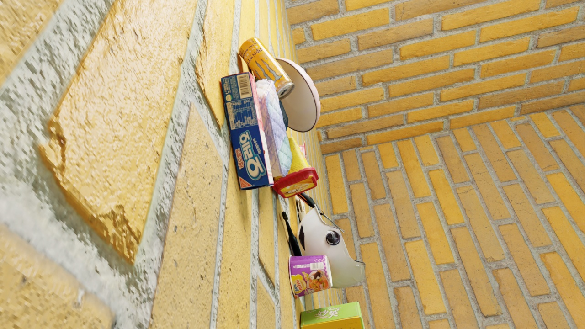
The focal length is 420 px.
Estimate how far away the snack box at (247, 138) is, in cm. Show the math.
Edges: (236, 74), (256, 188)
Actual size across the line of sight: about 21.0 cm
Apparent size = sqrt((256 - 236)^2 + (188 - 74)^2) = 116 px
Distance from the camera = focal length * actual size / apparent size = 420 * 21.0 / 116 = 76.0 cm
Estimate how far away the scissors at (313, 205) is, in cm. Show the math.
Edges: (299, 193), (344, 231)
Actual size across the line of sight: about 19.3 cm
Apparent size = sqrt((344 - 299)^2 + (231 - 193)^2) = 59 px
Distance from the camera = focal length * actual size / apparent size = 420 * 19.3 / 59 = 137.4 cm
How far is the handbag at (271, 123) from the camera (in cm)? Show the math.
Edges: (266, 79), (284, 177)
Actual size across the line of sight: about 21.1 cm
Apparent size = sqrt((284 - 266)^2 + (177 - 79)^2) = 100 px
Distance from the camera = focal length * actual size / apparent size = 420 * 21.1 / 100 = 88.6 cm
